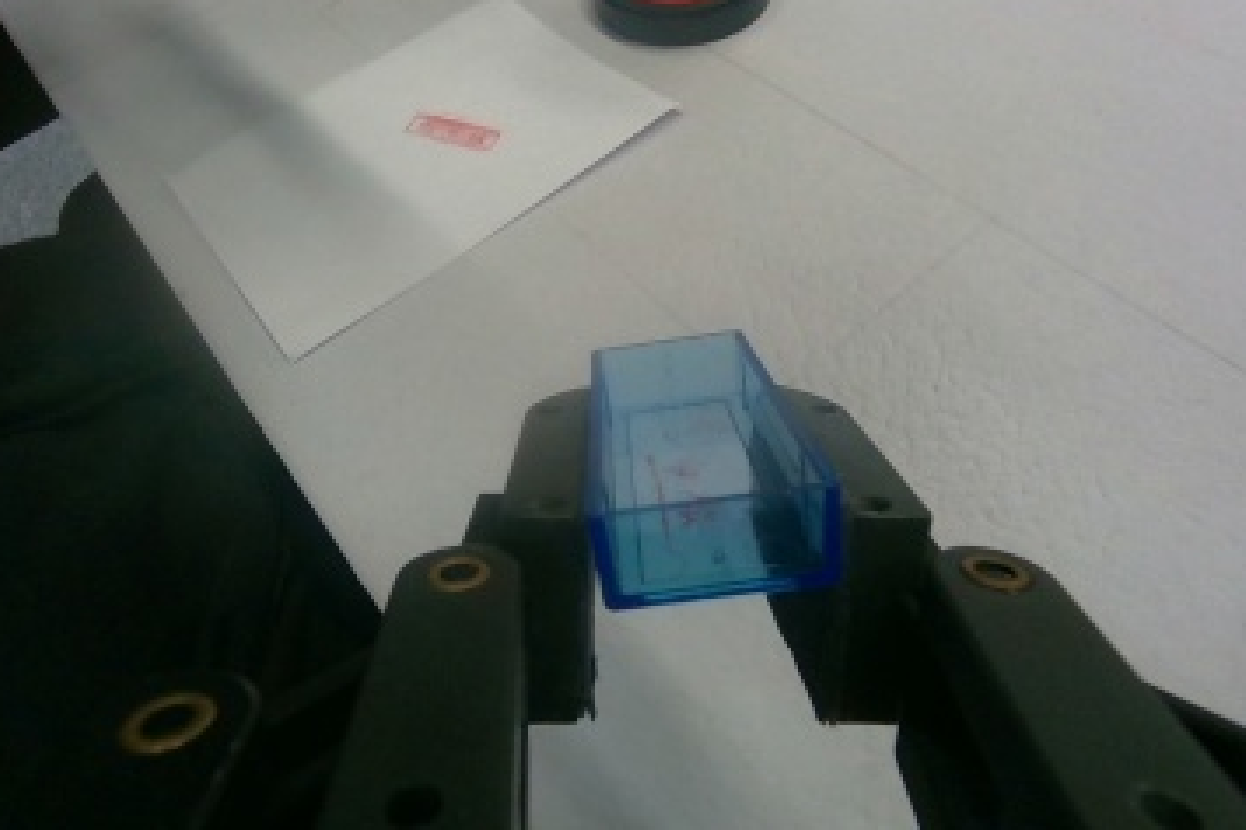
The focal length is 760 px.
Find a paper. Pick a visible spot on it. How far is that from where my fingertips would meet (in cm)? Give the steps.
Where the fingertips would meet: pixel (671, 452), depth: about 11.2 cm
Paper: pixel (341, 197), depth: about 25.7 cm
Forward = object depth - fingertip depth = 25.7 - 11.2 = 14.5 cm
Right of the fingertips: about -10.0 cm
Down from the fingertips: about -7.8 cm
Distance = sqrt(forward^2 + right^2 + down^2) = sqrt(14.5^2 + (-10.0)^2 + (-7.8)^2) = 19.3 cm
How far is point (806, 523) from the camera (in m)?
0.076
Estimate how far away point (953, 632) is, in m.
0.064
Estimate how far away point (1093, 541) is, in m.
0.172
